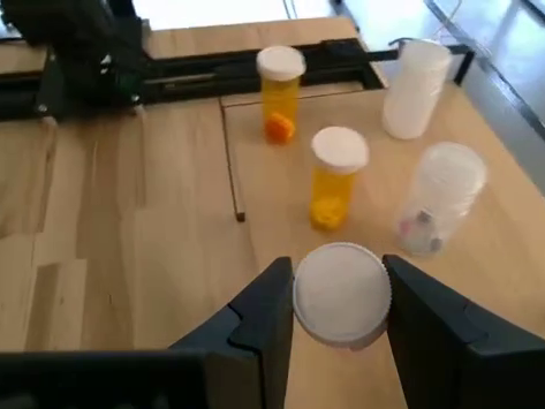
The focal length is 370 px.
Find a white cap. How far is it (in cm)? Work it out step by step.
Pixel: (280, 59)
Edge pixels: (257, 63), (304, 63)
Size in the image = 304 - 257 = 47 px
True size ≈ 2.8 cm
Depth = focal length * true size / size in the image = 370 * 2.8 / 47 = 22.0 cm
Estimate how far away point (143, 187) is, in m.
0.41
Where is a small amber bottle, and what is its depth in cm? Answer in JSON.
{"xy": [339, 143], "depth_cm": 17.9}
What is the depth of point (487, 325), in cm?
6.6
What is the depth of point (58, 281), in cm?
34.4
